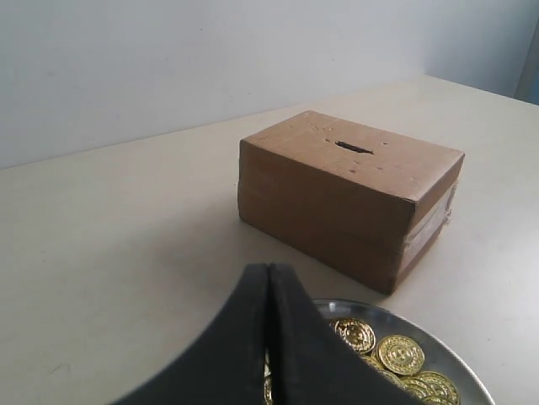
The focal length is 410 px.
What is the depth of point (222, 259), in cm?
43.6
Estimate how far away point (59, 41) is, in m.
0.563
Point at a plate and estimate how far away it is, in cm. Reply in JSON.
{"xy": [442, 360], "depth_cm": 32.5}
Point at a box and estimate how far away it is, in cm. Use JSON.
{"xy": [354, 194], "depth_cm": 37.2}
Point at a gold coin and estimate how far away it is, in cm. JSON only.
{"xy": [399, 353], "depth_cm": 33.2}
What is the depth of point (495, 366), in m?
0.329
